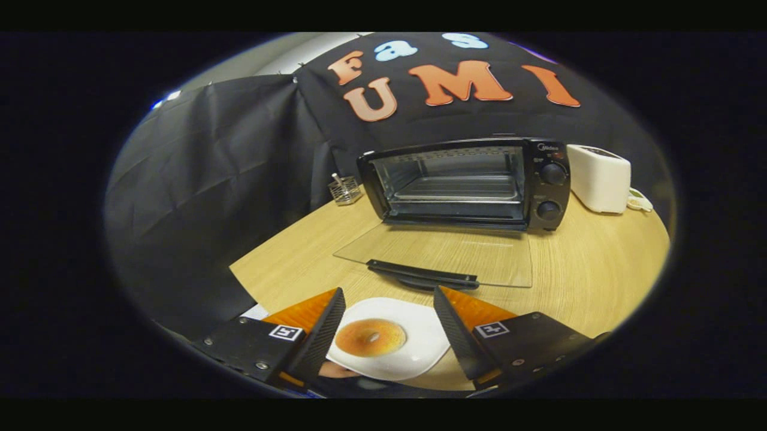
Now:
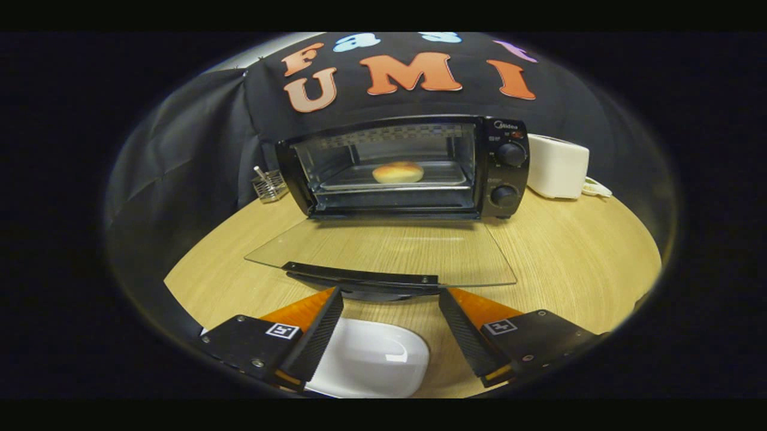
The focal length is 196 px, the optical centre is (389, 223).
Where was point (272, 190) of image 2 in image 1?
[348, 194]
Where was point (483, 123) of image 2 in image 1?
[528, 145]
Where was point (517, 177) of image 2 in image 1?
[559, 194]
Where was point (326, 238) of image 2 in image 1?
[396, 239]
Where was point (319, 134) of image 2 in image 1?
[392, 152]
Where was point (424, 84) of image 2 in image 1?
[477, 94]
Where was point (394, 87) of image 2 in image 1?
[450, 98]
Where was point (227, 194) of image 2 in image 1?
[300, 195]
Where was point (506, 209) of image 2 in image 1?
[550, 223]
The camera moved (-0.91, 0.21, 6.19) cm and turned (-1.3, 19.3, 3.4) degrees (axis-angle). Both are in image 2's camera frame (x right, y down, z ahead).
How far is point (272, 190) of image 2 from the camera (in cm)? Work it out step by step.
In image 1: (348, 194)
Lens distortion: too large to triangulate
Depth ≈ 55.8 cm
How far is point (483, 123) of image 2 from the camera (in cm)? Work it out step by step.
In image 1: (528, 145)
Lens distortion: too large to triangulate
Depth ≈ 19.6 cm
